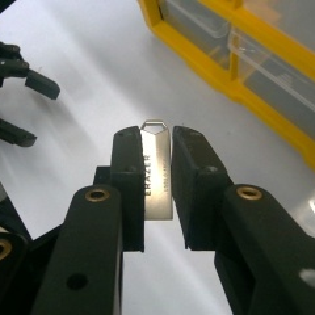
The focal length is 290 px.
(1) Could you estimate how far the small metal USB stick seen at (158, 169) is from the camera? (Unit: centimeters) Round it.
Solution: 10 centimeters
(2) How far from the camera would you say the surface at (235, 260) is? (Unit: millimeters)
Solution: 74 millimeters
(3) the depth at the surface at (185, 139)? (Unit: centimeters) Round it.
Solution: 10 centimeters
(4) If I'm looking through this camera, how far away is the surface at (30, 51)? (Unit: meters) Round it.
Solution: 0.41 meters
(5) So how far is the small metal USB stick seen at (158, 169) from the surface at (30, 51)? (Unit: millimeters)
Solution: 398 millimeters
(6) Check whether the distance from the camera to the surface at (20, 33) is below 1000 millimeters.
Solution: yes
